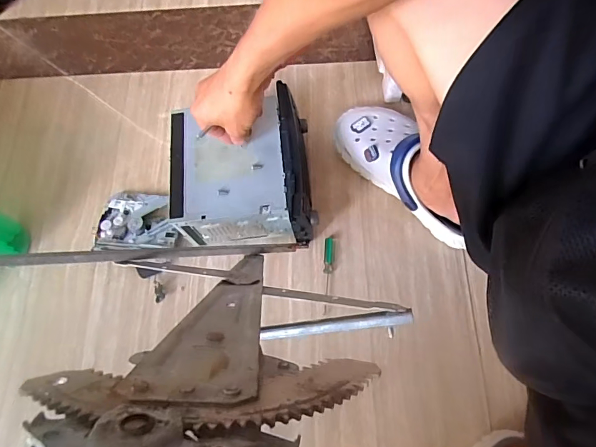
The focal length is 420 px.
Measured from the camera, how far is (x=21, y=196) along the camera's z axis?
0.666 metres

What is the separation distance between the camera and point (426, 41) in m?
0.350

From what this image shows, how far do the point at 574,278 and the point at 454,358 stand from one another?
0.334 meters

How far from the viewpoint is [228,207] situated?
536 mm

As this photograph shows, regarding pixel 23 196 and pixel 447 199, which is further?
pixel 23 196

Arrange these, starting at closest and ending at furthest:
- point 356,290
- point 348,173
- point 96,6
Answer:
point 356,290, point 348,173, point 96,6

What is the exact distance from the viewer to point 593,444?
0.957 feet

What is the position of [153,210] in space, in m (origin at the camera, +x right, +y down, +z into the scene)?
(-0.221, -0.020, 0.643)

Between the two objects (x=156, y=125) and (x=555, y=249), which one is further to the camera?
(x=156, y=125)

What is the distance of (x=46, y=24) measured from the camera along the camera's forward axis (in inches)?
30.42

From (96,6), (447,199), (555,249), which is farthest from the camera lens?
(96,6)

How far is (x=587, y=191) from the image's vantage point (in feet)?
0.927

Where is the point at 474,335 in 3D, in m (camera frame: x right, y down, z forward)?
(0.244, 0.156, 0.583)

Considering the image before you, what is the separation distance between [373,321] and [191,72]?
56.4cm

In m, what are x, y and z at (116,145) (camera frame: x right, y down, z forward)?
(-0.299, -0.129, 0.694)

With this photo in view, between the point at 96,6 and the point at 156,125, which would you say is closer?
the point at 156,125

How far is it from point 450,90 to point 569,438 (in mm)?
284

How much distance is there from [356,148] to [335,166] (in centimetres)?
6.4

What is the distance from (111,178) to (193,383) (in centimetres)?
54.9

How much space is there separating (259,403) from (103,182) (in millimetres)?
577

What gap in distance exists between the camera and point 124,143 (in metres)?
0.698

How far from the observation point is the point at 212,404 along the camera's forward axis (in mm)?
183

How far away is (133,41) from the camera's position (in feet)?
2.480
